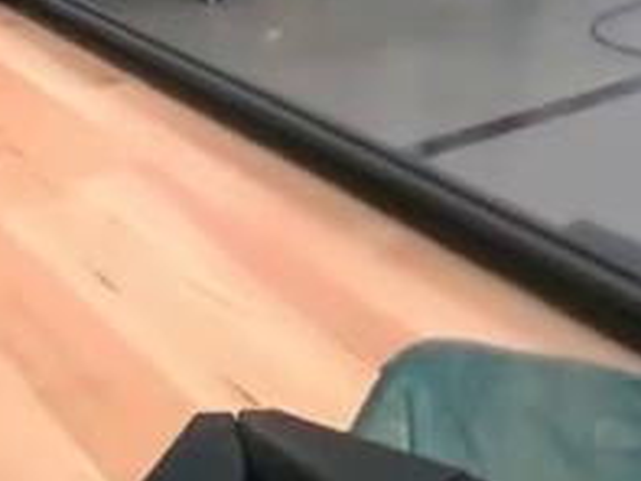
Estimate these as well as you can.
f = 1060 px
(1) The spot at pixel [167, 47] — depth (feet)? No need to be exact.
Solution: 2
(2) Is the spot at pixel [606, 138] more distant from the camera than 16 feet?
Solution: no
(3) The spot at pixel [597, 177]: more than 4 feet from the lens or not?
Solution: yes
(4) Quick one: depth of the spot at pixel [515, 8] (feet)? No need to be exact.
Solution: 11
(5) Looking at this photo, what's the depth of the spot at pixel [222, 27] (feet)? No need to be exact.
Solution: 10
